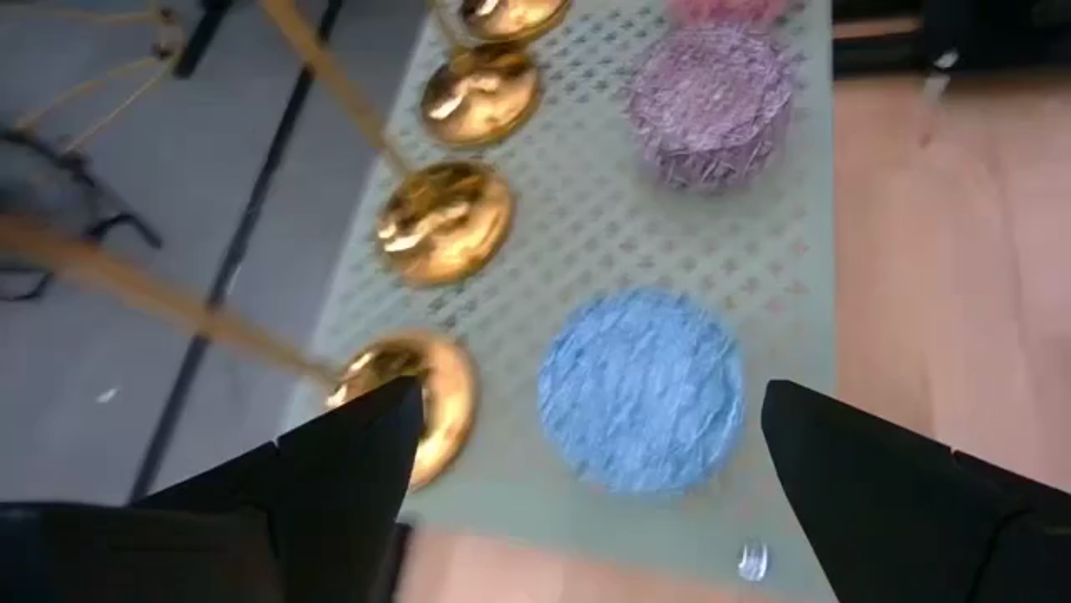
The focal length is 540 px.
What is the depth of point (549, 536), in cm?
18.8
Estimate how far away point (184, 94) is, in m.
2.128
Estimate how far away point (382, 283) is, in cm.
25.3
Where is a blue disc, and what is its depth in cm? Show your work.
Pixel: (641, 374)
Edge pixels: (539, 391), (742, 391)
Apparent size = 742 − 539 = 203 px
True size ≈ 6.0 cm
Depth = focal length × true size / apparent size = 540 × 6.0 / 203 = 16.0 cm
